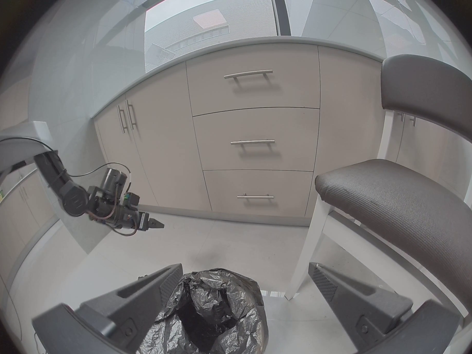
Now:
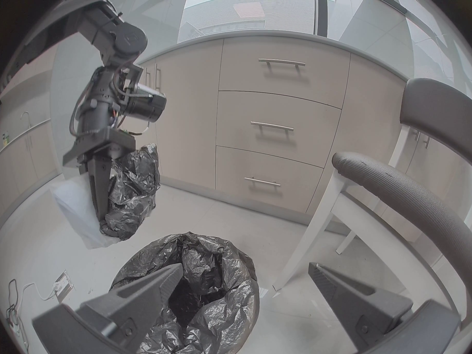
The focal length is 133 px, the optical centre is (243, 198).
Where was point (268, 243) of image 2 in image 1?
[273, 254]
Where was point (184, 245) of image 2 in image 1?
[190, 286]
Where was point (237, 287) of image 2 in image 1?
[244, 316]
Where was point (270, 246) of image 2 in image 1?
[276, 257]
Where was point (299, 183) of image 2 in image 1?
[292, 191]
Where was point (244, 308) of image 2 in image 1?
[254, 334]
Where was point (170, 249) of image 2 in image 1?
[179, 292]
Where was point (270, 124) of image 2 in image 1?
[250, 140]
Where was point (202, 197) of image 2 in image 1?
[201, 219]
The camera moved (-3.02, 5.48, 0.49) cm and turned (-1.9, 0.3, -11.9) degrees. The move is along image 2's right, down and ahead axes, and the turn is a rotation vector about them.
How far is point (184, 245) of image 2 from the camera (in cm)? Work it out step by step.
In image 1: (190, 286)
Lens distortion: too large to triangulate
Depth ≈ 22.9 cm
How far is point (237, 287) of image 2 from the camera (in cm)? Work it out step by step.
In image 1: (244, 316)
Lens distortion: too large to triangulate
Depth ≈ 18.7 cm
